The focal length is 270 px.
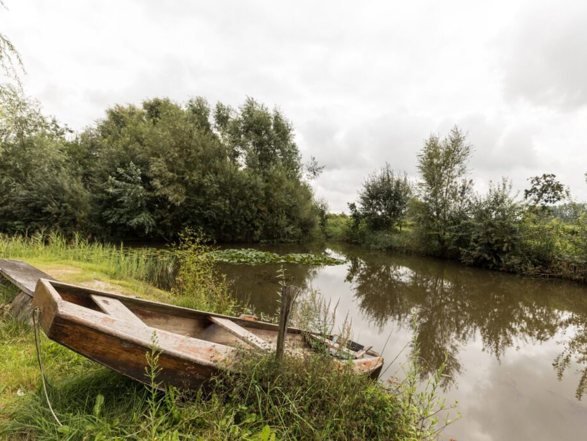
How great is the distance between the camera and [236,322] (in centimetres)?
345

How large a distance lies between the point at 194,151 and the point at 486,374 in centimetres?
1786

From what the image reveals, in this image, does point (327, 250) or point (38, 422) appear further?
point (327, 250)

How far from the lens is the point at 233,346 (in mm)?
2945

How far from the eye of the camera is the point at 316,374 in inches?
87.4

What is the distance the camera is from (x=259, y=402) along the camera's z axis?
1.95m

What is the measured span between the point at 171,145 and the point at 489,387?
1860 centimetres

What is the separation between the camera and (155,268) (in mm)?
8840

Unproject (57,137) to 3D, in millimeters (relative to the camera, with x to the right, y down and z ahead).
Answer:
(-15363, -5438, 18479)

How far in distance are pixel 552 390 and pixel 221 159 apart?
18749mm

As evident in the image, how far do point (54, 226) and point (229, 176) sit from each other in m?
9.62

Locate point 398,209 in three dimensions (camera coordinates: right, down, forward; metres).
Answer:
(9.01, -0.93, 22.57)

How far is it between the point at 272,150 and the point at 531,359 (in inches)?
782

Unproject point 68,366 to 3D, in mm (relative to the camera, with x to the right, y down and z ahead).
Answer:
(-2175, 1412, 2740)

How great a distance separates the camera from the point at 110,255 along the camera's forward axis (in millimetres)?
9105

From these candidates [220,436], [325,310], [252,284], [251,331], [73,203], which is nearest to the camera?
[220,436]

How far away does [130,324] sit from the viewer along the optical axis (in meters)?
2.00

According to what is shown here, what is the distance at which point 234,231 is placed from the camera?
19.5 metres

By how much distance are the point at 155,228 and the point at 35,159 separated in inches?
263

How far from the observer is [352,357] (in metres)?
2.93

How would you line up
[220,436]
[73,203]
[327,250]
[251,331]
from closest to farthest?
[220,436] < [251,331] < [73,203] < [327,250]

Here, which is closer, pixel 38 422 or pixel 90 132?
pixel 38 422
